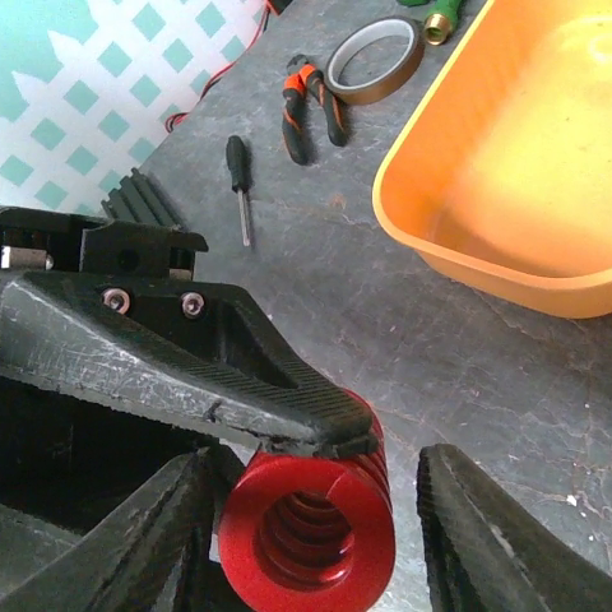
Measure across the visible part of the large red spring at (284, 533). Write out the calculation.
True size ≈ 2.9 cm
Opposite edges: (219, 543), (392, 518)
Size in pixels = √((392 - 219)² + (543 - 518)²) = 175 px
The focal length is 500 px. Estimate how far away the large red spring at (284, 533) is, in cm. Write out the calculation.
Distance = focal length × true size / size in pixels = 500 × 2.9 / 175 = 8.3 cm
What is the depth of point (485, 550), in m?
0.062
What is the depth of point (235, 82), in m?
0.576
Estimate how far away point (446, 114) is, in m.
0.323
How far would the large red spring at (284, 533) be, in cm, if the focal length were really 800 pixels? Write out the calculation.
Distance = focal length × true size / size in pixels = 800 × 2.9 / 175 = 13.3 cm
